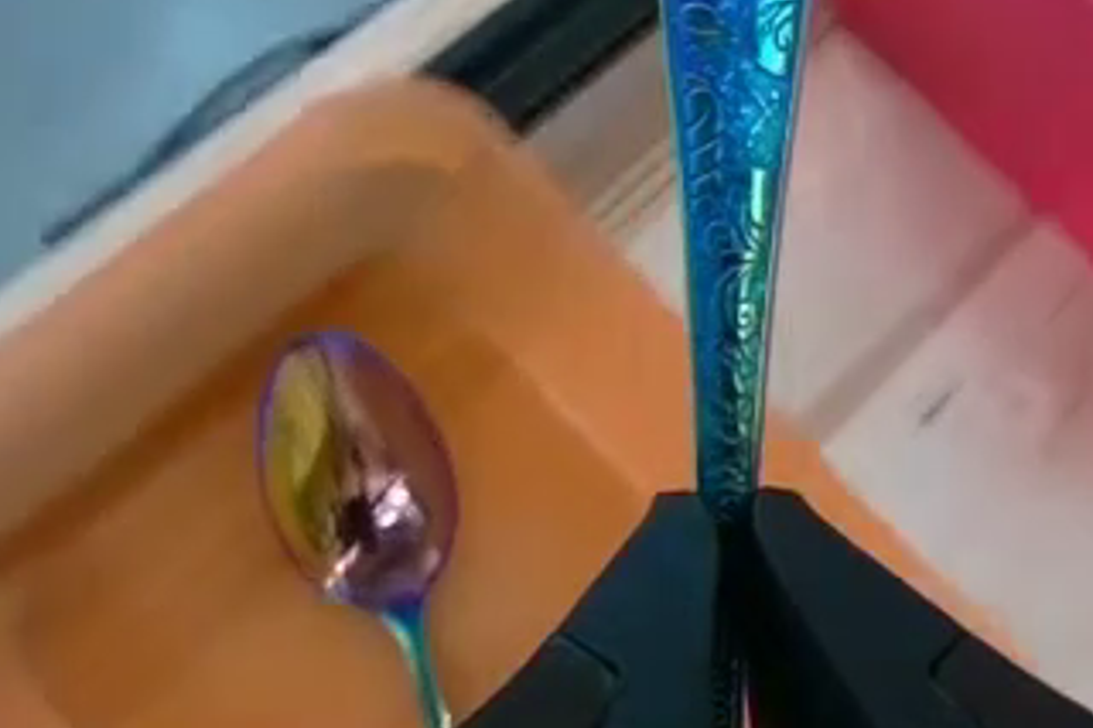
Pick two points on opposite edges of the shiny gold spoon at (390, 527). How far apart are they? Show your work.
Actual size ≈ 3.1 cm
Edges: (305, 570), (455, 495)
Apparent size = √((455 − 305)² + (570 − 495)²) = 168 px
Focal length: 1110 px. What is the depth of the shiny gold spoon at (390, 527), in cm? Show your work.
Depth = focal length × actual size ÷ apparent size = 1110 × 3.1 ÷ 168 = 20.5 cm
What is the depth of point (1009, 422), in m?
0.24
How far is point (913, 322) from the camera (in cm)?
24.7
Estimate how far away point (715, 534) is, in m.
0.09
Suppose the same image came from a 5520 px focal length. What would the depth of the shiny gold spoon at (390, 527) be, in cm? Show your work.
Depth = focal length × actual size ÷ apparent size = 5520 × 3.1 ÷ 168 = 101.9 cm
